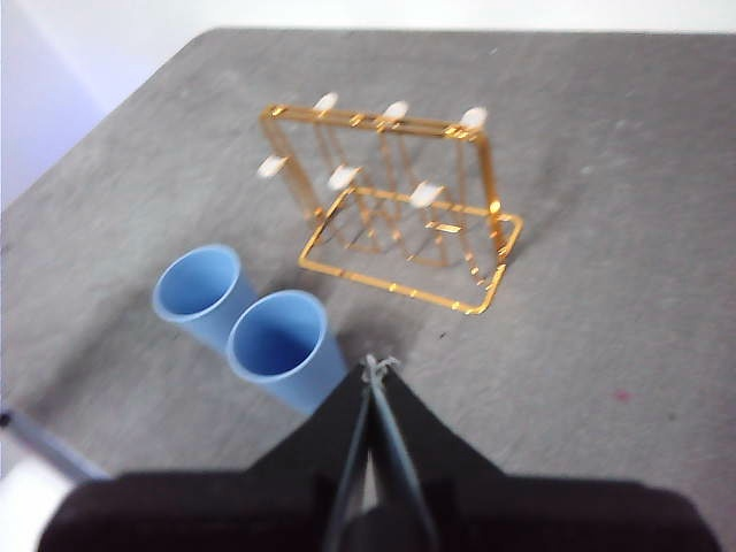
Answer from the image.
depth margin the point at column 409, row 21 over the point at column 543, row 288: 33.6 cm
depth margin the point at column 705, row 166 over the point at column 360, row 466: 42.6 cm
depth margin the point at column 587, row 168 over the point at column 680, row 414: 17.0 cm
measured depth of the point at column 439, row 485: 6.7 cm
